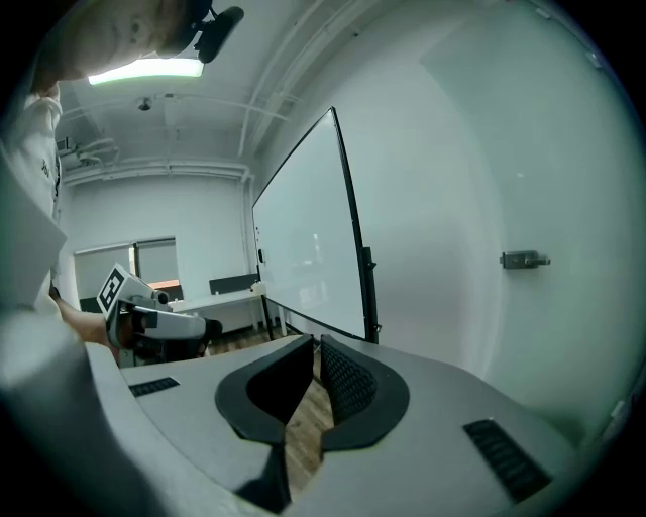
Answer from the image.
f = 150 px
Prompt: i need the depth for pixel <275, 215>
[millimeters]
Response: Relative to the camera, pixel <275, 215> sits at a depth of 965 millimetres.

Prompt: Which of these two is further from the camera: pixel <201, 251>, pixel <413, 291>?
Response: Ranking pixel <201, 251> and pixel <413, 291> by depth, the farther comes out as pixel <201, 251>.

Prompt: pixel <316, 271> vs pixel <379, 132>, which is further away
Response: Between pixel <316, 271> and pixel <379, 132>, the more distant from the lens is pixel <379, 132>.

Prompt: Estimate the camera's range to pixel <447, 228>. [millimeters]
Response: In camera coordinates, pixel <447, 228> has a depth of 663 millimetres.

